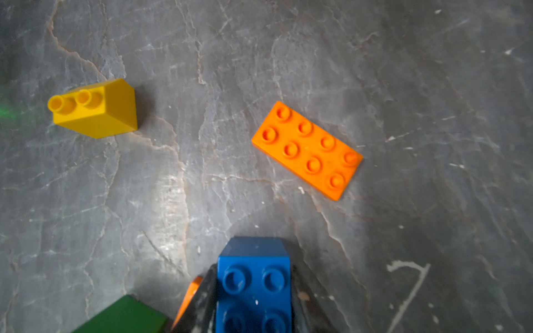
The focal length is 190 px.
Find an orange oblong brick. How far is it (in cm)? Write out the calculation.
Position in the image: (308, 150)
Endpoints: (263, 121), (350, 179)
Size in the image = √((350 − 263)² + (179 − 121)²) = 105 px
Real size ≈ 6.3 cm
Distance = focal length × real size ÷ size in the image = 190 × 6.3 ÷ 105 = 11.4 cm
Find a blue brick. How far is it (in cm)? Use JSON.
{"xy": [254, 261], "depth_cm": 8.1}
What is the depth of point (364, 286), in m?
0.112
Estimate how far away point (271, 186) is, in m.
0.123
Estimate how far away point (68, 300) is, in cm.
11.9
